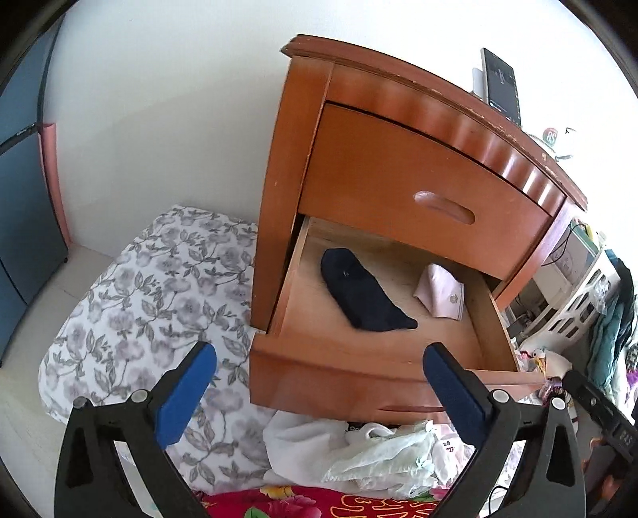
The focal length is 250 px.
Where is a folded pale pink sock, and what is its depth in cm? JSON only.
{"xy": [440, 295], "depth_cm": 36.8}
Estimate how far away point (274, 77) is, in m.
0.463
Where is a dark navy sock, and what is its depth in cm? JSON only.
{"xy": [365, 293], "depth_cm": 35.6}
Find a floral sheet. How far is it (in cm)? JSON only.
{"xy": [151, 302], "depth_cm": 44.2}
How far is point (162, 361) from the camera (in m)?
0.364
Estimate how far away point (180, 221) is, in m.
0.658
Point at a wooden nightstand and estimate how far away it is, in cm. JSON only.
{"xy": [398, 132], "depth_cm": 22.9}
